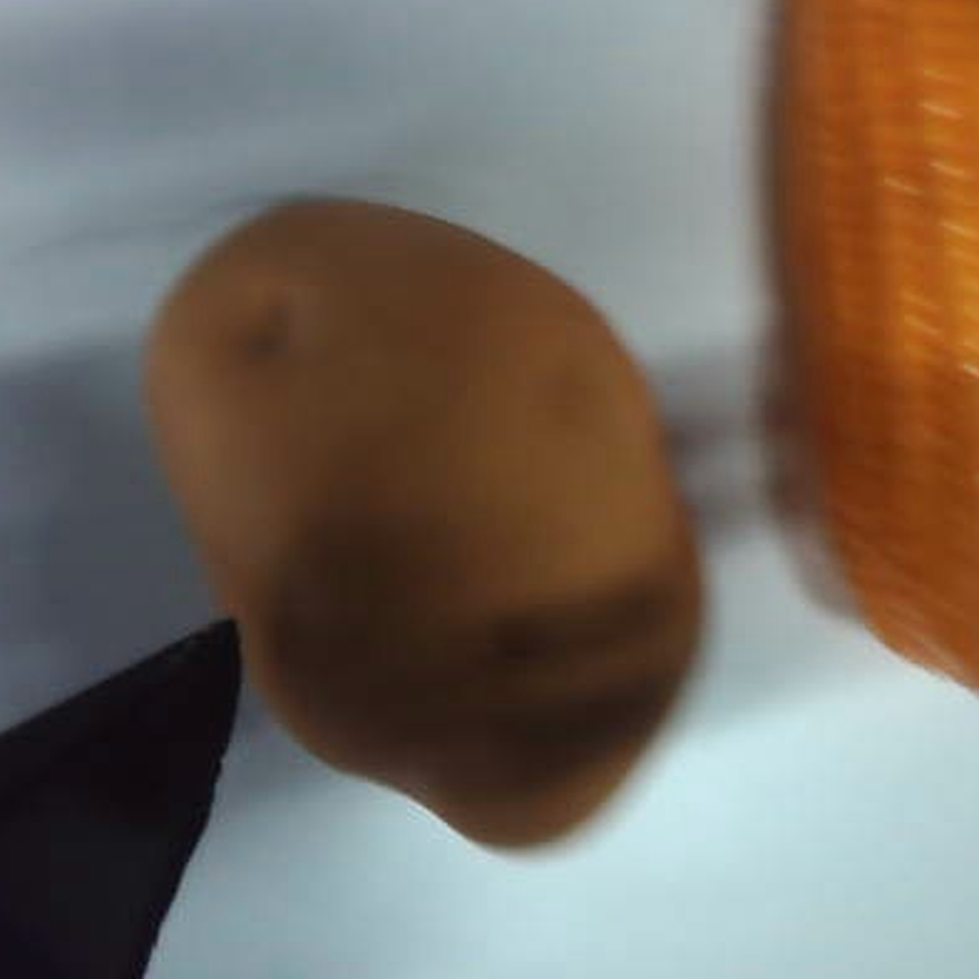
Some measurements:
fingertip-to-corn near column 957, row 326 lateral offset	right by 2.1 inches
end effector to the corn near column 957, row 326 axial	2.3 inches
the potato near column 436, row 513 sideways distance from gripper	left by 1.0 inches
forward end effector travel left to the potato near column 436, row 513	0.7 inches
Up/down (gripper camera) from the tool axis to the corn near column 957, row 326	up
the potato near column 436, row 513 offset above or below gripper aim (wrist camera)	up by 0.4 inches
